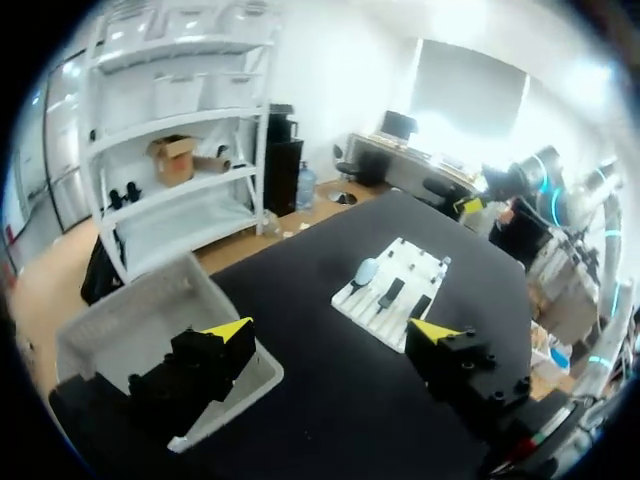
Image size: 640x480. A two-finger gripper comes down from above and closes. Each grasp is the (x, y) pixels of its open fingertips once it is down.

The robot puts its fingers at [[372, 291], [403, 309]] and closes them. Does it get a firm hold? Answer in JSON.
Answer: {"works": true}

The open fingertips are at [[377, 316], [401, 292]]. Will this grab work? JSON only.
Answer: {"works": true}

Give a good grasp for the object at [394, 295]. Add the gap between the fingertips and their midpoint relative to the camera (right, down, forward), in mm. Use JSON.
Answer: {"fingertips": [[378, 295], [396, 307]], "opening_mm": 40, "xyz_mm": [105, 103, 363]}

